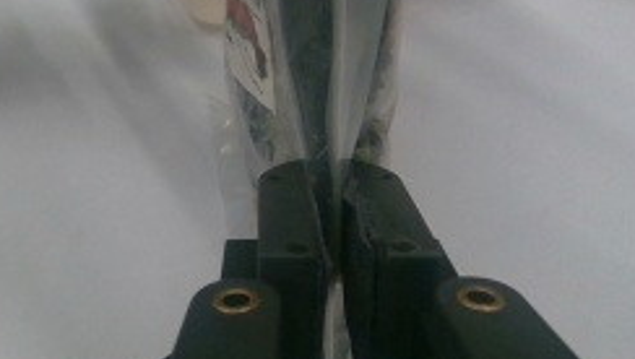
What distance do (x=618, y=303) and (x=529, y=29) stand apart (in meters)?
0.184

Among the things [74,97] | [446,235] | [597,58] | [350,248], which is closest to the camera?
[350,248]

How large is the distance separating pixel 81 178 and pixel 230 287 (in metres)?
0.178

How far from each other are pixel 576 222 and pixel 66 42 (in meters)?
0.270

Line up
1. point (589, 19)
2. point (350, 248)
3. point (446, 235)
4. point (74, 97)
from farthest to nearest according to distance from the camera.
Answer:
point (589, 19) → point (74, 97) → point (446, 235) → point (350, 248)

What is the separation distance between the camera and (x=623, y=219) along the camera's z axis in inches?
8.34

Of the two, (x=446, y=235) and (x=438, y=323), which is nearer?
(x=438, y=323)

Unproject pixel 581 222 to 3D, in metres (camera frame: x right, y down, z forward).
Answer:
(0.095, 0.015, 0.211)

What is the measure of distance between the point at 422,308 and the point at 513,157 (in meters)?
0.175

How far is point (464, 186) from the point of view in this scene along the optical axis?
22.5 cm

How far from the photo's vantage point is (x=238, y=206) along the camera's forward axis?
0.699 feet

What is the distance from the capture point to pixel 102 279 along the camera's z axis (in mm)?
187

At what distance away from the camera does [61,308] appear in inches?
7.04

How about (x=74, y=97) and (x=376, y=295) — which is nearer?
(x=376, y=295)

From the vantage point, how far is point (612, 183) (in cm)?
22.7

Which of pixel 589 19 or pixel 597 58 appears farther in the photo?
pixel 589 19

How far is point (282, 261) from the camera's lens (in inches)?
3.01

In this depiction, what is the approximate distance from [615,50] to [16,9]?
1.137ft

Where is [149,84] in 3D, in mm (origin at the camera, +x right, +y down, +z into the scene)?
(-84, -48, 277)

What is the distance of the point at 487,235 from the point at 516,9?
18.8 cm

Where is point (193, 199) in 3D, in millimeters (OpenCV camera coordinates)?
(-48, 8, 217)

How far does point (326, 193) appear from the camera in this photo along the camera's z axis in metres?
0.104

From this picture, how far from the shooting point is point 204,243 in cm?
20.1
